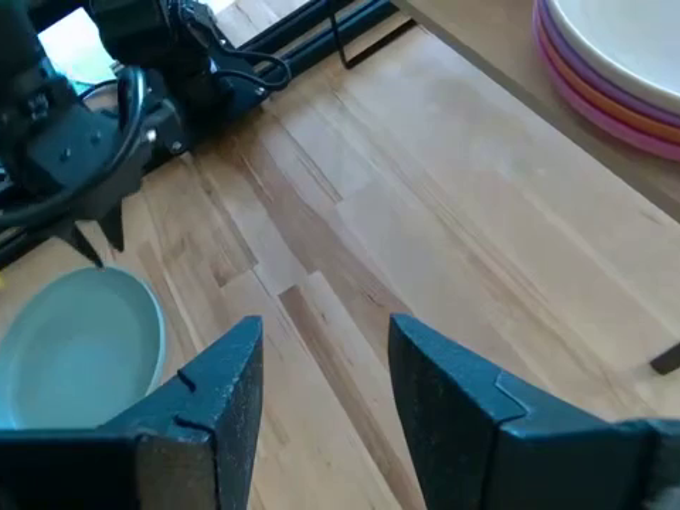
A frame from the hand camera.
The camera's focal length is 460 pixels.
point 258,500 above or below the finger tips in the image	below
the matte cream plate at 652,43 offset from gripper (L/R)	16.0 centimeters right
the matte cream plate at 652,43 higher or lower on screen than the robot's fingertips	higher
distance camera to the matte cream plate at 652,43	21.2 centimeters
